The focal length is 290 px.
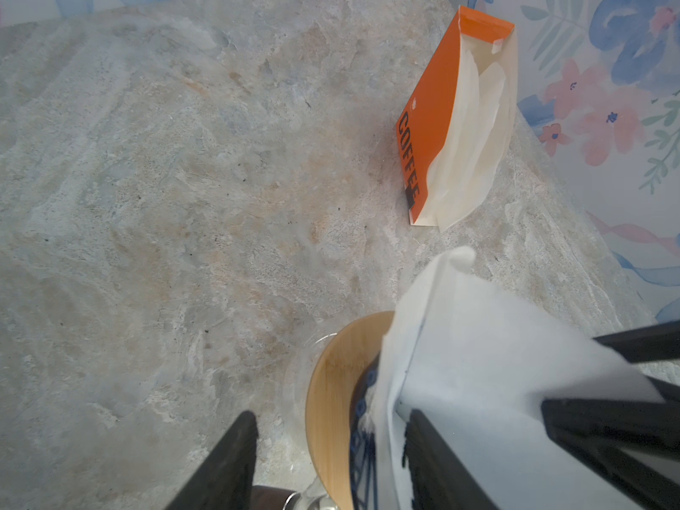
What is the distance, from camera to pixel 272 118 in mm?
310

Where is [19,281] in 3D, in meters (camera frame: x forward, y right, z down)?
(0.209, -0.243, 0.018)

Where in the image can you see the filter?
(483,344)

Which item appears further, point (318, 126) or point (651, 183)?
point (651, 183)

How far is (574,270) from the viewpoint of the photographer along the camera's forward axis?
1.288 feet

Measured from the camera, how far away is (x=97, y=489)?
193mm

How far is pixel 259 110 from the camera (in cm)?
30.8

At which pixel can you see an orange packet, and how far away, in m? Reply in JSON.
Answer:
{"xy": [426, 133], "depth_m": 0.288}

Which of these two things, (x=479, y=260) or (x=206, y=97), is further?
(x=479, y=260)

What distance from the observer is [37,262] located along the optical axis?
0.215m

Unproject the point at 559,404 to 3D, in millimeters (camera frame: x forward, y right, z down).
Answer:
(94, 71, 45)

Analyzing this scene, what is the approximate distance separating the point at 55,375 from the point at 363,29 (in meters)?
0.469

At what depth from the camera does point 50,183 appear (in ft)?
0.759

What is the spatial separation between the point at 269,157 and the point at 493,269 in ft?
0.943

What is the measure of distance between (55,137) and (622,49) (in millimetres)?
636

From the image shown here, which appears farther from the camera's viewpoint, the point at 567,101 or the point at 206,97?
the point at 567,101

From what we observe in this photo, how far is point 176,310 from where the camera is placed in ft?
0.776

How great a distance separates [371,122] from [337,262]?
6.79 inches

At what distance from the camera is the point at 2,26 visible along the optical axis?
0.821ft
